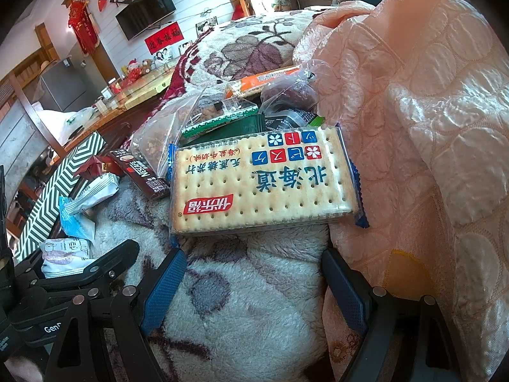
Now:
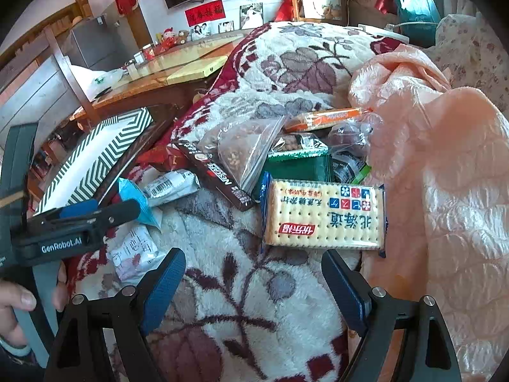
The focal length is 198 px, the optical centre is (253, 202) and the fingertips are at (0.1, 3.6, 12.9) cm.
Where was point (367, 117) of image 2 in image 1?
[306, 65]
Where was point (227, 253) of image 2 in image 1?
[145, 257]
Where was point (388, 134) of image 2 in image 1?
[336, 75]
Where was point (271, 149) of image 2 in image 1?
[187, 124]
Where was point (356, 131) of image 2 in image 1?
[291, 79]
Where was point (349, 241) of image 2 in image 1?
[294, 210]
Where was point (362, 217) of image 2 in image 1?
[309, 169]
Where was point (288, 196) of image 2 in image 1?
[194, 164]
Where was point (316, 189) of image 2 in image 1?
[231, 146]
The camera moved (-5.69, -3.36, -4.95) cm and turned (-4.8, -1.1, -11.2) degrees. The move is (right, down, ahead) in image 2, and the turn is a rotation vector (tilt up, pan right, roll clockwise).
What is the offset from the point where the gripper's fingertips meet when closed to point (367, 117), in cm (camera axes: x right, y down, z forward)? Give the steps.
Match in image 1: (306, 65)
Lens distortion: too large to triangulate
Depth ≈ 19.9 cm
Right of the camera ≈ 14.1 cm
Down from the camera ≈ -10.4 cm
Offset = (right, down, depth) − fingertips = (14.1, -10.4, 19.9) − (0.1, 3.6, 12.9) = (14.0, -14.0, 7.0) cm
Is that point where the fingertips would close? no
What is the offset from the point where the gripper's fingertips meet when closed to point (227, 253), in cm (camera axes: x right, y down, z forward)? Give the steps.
Match in image 1: (145, 257)
Lens distortion: too large to triangulate
Depth ≈ 17.8 cm
Right of the camera ≈ -2.4 cm
Down from the camera ≈ 4.8 cm
Offset = (right, down, depth) − fingertips = (-2.4, 4.8, 17.8) − (0.1, 3.6, 12.9) = (-2.5, 1.2, 4.9) cm
Is that point where the fingertips would close? no
